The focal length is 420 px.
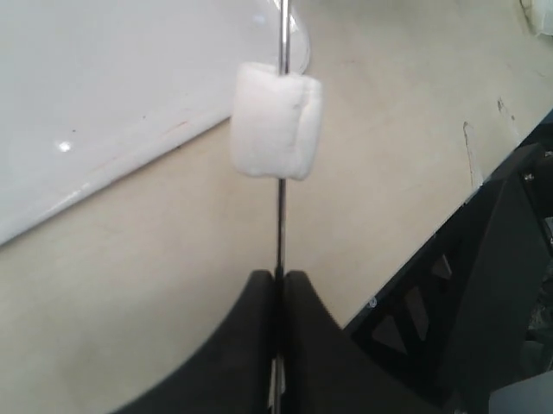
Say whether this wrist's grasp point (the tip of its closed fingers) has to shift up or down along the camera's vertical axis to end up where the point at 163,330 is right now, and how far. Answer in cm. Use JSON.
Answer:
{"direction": "down", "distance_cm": 2.6}

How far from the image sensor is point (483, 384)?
1.225 ft

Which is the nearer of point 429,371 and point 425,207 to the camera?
point 425,207

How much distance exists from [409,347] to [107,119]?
0.35 m

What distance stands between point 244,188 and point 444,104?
0.23m

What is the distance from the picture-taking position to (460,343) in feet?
1.20

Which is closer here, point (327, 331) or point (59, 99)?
point (327, 331)

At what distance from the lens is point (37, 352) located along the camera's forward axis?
144 millimetres

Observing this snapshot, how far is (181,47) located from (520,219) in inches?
12.25

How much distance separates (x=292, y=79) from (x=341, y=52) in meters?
0.21

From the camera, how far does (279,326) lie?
0.10 meters

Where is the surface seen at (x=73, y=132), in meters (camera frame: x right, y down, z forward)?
(-0.078, -0.021, 0.165)

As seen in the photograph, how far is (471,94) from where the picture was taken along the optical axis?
15.62 inches

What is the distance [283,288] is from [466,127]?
0.33 m

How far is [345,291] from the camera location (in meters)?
0.24

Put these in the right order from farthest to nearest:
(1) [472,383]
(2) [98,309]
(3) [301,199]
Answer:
(1) [472,383], (3) [301,199], (2) [98,309]

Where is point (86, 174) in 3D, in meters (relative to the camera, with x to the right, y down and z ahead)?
(-0.072, -0.005, 0.164)

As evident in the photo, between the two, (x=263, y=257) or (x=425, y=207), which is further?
(x=425, y=207)

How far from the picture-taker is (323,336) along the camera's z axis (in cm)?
8.2

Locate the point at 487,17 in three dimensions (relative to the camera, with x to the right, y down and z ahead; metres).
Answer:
(0.230, -0.184, 0.464)

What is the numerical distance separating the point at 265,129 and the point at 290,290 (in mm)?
39

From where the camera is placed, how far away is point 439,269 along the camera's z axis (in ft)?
1.26

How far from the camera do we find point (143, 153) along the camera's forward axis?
18.0cm

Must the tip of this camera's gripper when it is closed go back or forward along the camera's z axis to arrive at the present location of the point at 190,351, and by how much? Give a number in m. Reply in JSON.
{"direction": "forward", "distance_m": 0.057}

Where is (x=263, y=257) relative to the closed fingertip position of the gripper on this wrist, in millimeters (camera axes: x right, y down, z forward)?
(-8, 3, 91)

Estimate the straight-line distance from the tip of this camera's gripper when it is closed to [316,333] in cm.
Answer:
3.7

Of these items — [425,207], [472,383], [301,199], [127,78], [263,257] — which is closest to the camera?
[127,78]
